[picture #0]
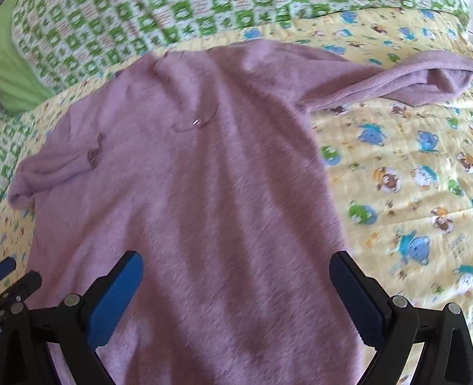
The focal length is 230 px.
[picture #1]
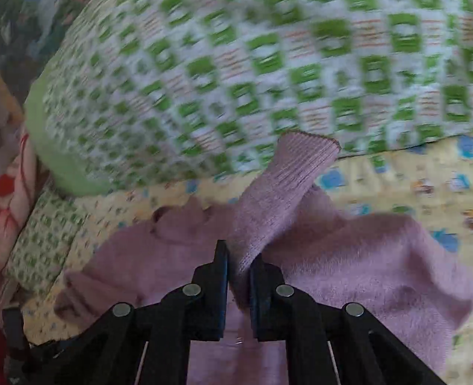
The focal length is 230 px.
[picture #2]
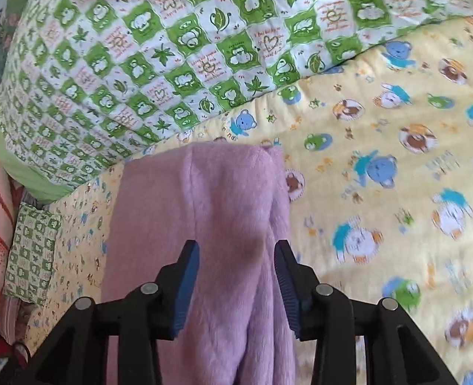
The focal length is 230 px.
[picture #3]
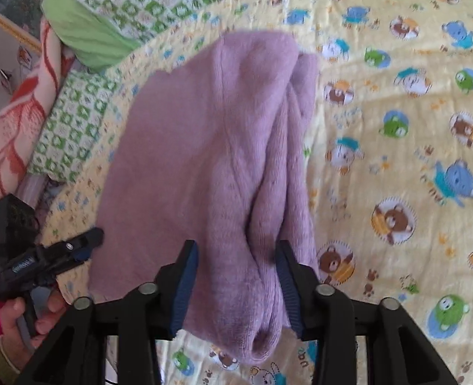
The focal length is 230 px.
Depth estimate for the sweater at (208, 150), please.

About 17.6 centimetres

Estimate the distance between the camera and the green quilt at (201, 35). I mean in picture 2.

About 21.1 centimetres

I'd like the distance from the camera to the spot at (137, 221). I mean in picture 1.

About 45.6 centimetres

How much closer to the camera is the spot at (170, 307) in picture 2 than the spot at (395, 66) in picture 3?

8.2 centimetres

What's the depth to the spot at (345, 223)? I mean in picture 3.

About 15.7 centimetres

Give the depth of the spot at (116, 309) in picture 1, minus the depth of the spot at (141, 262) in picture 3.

-11.8 centimetres

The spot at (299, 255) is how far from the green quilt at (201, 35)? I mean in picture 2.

About 24.5 centimetres

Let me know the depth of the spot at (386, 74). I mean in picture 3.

About 16.2 centimetres

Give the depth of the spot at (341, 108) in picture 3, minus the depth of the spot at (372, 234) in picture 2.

5.2 centimetres

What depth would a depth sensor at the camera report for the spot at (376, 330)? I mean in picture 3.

About 6.0 centimetres

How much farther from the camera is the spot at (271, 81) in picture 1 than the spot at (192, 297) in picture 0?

8.6 centimetres

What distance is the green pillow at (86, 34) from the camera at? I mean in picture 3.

About 44.9 centimetres

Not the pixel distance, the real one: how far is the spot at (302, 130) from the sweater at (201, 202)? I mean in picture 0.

About 12.1 centimetres

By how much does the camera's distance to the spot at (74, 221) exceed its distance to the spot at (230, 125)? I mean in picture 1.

About 28.4 centimetres

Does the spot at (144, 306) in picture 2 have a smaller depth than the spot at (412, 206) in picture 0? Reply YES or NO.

YES

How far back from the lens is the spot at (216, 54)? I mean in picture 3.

About 20.1 centimetres

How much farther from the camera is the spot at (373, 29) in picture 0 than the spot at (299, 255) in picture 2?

9.8 centimetres

